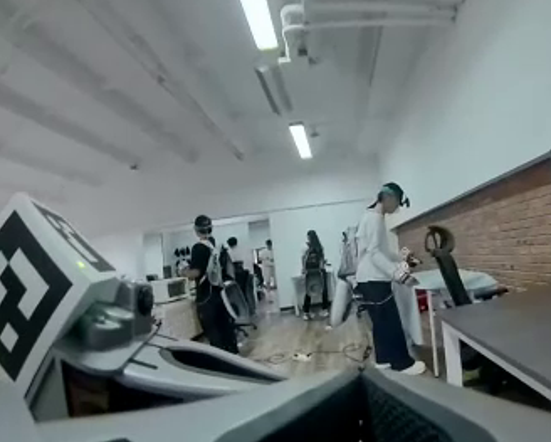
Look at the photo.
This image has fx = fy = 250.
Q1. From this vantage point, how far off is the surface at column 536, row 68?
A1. roughly 74.2 centimetres

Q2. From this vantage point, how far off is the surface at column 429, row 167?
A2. roughly 241.9 centimetres

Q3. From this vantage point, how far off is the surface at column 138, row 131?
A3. roughly 458.1 centimetres

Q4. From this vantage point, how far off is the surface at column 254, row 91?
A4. roughly 350.1 centimetres

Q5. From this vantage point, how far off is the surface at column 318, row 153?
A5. roughly 516.6 centimetres

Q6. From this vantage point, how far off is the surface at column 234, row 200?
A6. roughly 541.6 centimetres

